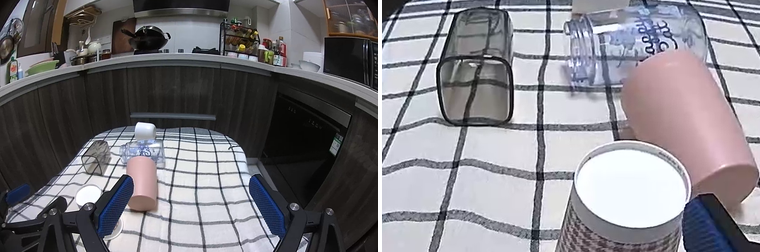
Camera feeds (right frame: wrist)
Based on the photo, the length of the smoky square cup located at (476,67) is estimated at ten centimetres.
Measured across, the smoky square cup located at (476,67) comes to six centimetres.
Between the pink cup located at (690,124) and the smoky square cup located at (476,67), the one that lies farther from the camera is the smoky square cup.
